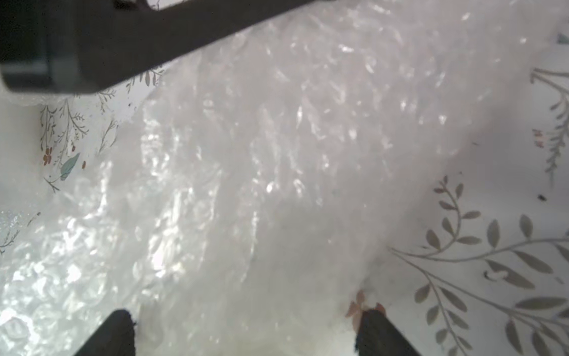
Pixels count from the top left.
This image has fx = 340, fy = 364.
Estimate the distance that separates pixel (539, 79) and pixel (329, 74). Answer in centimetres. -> 9.1
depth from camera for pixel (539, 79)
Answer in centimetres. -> 13.2
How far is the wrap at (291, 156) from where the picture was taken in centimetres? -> 9.1
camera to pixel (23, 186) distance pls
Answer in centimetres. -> 29.6
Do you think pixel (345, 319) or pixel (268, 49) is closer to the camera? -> pixel (268, 49)
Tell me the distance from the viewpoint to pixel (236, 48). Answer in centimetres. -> 8.6
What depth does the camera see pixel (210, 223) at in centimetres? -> 8.9
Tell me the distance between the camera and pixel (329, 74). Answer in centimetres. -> 9.0
